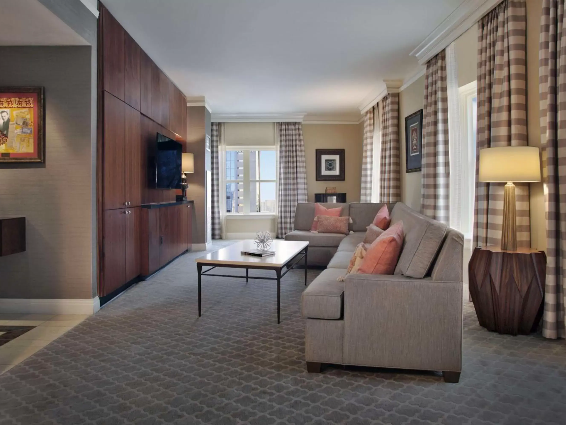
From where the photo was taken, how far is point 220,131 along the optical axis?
330 inches

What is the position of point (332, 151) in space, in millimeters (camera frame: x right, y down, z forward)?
(1125, -1381, 8469)

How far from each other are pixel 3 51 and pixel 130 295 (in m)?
2.45

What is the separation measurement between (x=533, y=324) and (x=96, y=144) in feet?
12.4

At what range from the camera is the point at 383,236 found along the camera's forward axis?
248 cm

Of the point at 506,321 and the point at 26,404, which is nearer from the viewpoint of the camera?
the point at 26,404

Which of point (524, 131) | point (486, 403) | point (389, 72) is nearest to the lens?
point (486, 403)

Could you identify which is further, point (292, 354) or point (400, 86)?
point (400, 86)

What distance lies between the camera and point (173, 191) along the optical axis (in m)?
6.01

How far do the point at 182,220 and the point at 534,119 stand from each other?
16.2 feet

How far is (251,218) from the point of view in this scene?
854cm

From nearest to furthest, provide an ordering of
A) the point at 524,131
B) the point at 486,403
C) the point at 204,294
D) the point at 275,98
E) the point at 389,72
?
the point at 486,403 < the point at 524,131 < the point at 204,294 < the point at 389,72 < the point at 275,98

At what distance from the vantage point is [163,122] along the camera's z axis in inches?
211

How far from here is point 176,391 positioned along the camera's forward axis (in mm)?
1936

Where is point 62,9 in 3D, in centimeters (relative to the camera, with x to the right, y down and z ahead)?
(-166, -153, 284)

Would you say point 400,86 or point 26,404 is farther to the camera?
point 400,86

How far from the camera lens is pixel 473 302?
9.46ft

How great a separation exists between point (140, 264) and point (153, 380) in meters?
2.60

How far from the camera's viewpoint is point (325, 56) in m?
4.75

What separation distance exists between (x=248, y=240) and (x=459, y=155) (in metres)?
2.54

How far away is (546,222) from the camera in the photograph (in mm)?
2586

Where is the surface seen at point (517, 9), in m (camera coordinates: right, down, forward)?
(1.84, -1.59, 2.95)

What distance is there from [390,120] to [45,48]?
4654 mm
